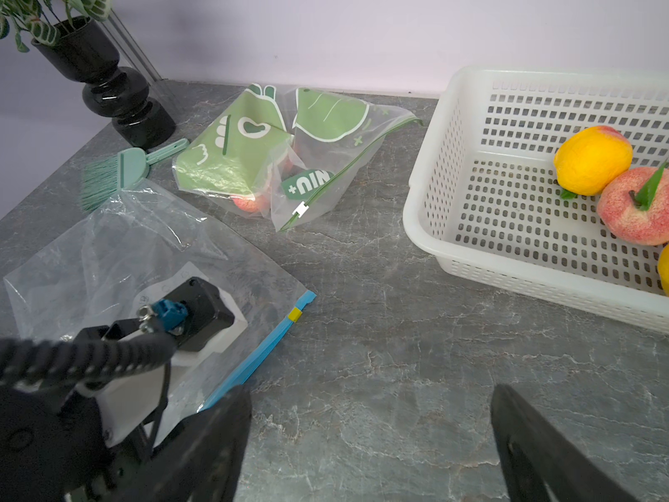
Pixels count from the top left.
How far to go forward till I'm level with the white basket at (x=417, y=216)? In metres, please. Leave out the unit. 0.169
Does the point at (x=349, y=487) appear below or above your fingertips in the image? Below
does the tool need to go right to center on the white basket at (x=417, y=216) Yes
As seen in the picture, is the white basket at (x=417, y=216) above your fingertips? Yes
